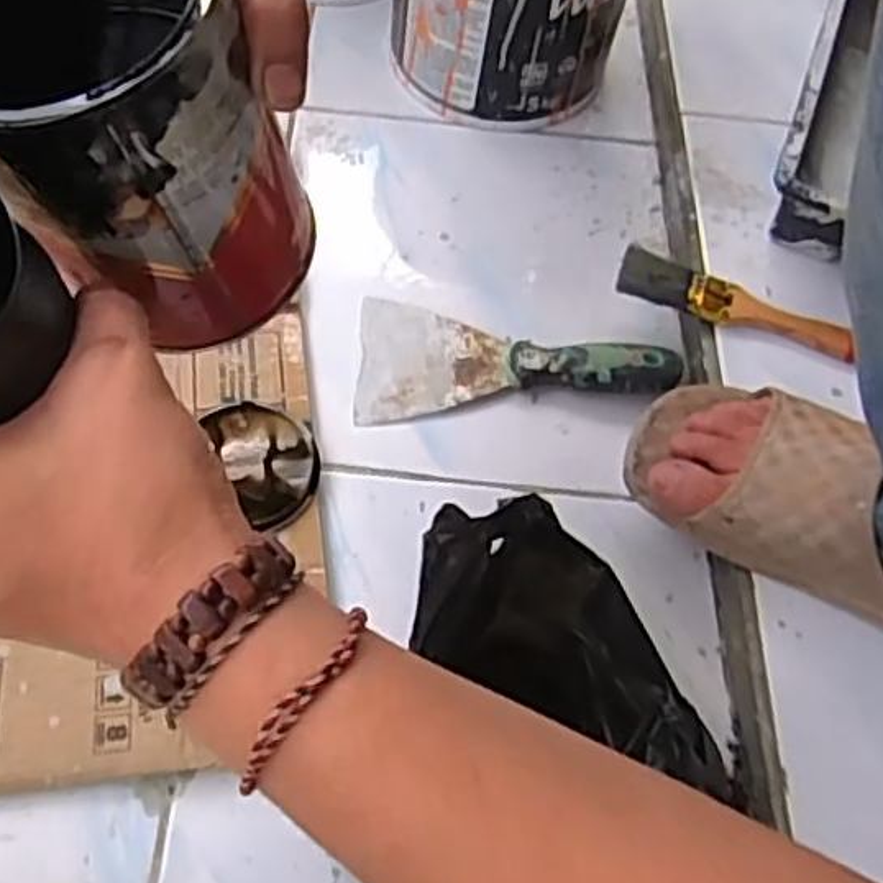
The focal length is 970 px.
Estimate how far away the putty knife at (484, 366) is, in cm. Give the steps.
Edge pixels: (360, 357), (682, 380)
Real size parallel to the image plane ≈ 20.5 cm
Apparent size = √((682 − 360)² + (380 − 357)²) = 323 px
Distance = focal length × real size / apparent size = 970 × 20.5 / 323 = 61.6 cm
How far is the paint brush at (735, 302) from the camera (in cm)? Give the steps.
Edge pixels: (619, 265), (854, 348)
Real size parallel to the image plane ≈ 15.6 cm
Apparent size = √((854 − 619)² + (348 − 265)²) = 249 px
Distance = focal length × real size / apparent size = 970 × 15.6 / 249 = 60.8 cm
